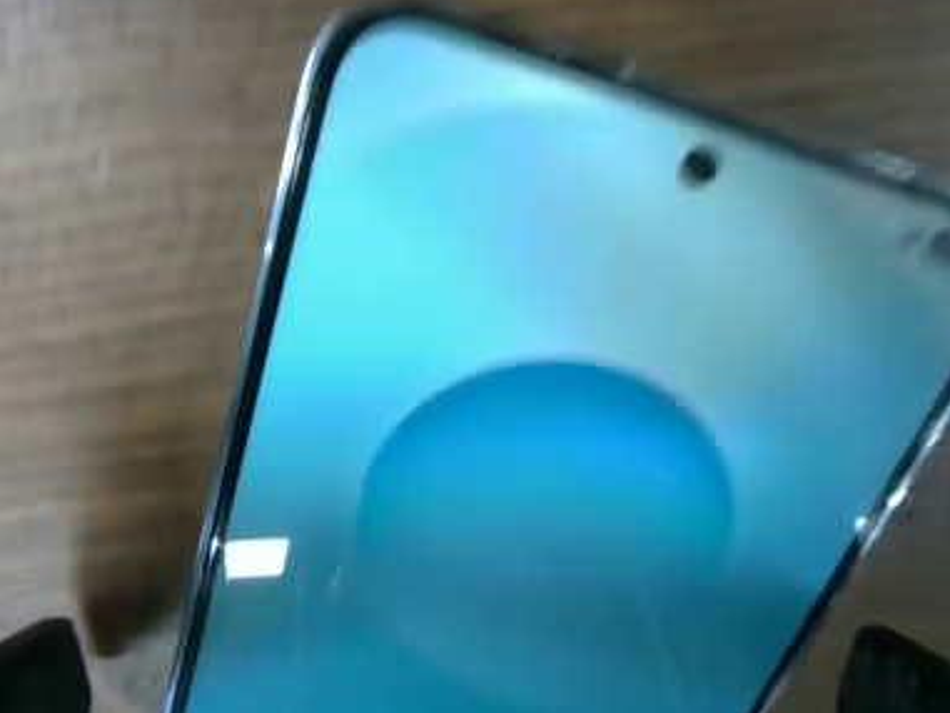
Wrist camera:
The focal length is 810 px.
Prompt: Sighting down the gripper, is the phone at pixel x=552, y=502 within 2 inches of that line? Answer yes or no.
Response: yes

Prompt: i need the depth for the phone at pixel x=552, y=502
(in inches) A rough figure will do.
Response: 3

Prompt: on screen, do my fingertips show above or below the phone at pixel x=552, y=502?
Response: below

